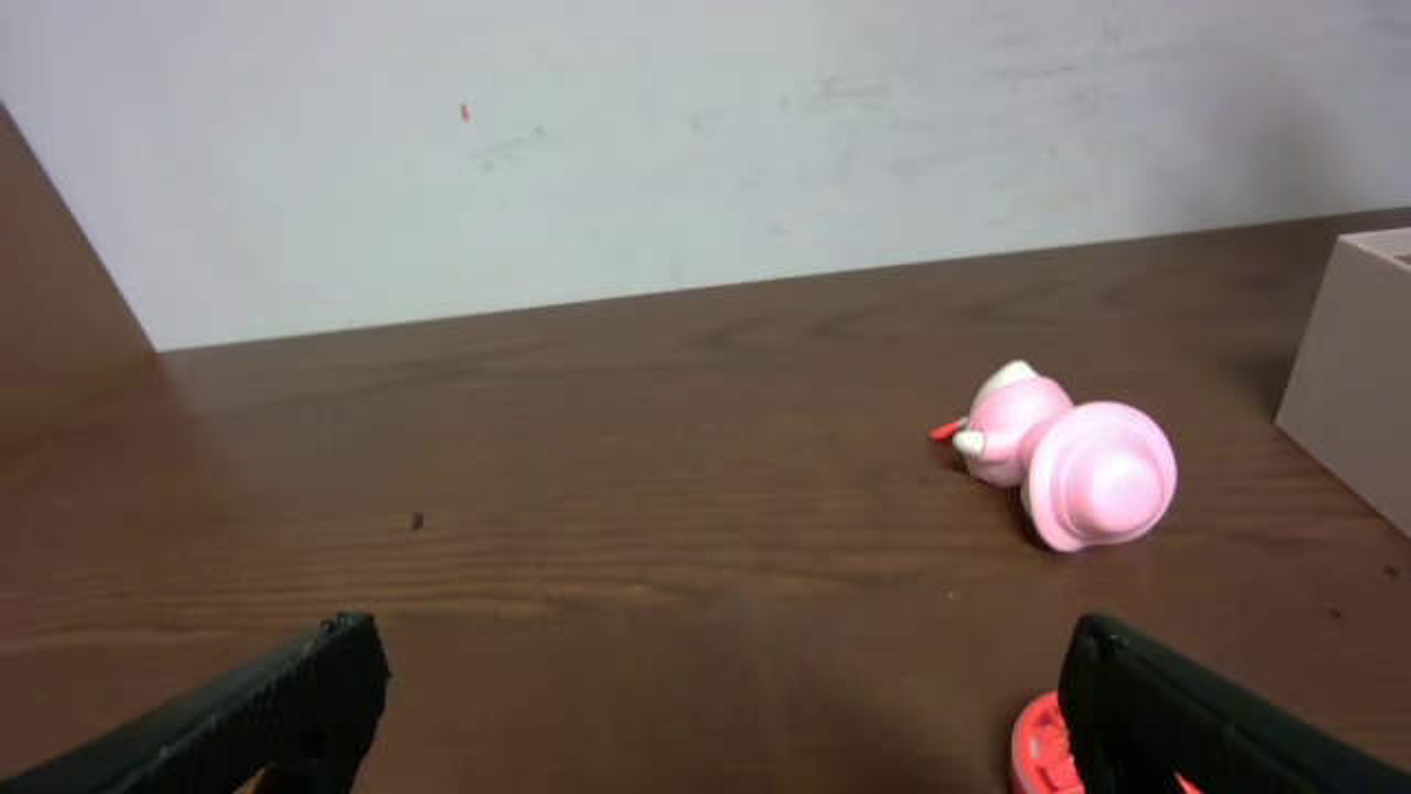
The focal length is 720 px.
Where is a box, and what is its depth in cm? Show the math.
Pixel: (1345, 411)
Opposite edges: (1343, 237), (1343, 479)
Apparent span = 479 - 237 = 242 px
Actual span ≈ 11.1 cm
Depth = focal length · actual span / apparent span = 720 · 11.1 / 242 = 33.0 cm
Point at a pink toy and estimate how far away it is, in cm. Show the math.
Pixel: (1085, 455)
Opposite edges: (988, 379), (1149, 527)
Apparent span = √((1149 - 988)² + (527 - 379)²) = 219 px
Actual span ≈ 9.6 cm
Depth = focal length · actual span / apparent span = 720 · 9.6 / 219 = 31.6 cm
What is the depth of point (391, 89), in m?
0.541
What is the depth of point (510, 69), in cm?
53.0
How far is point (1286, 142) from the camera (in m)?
0.538
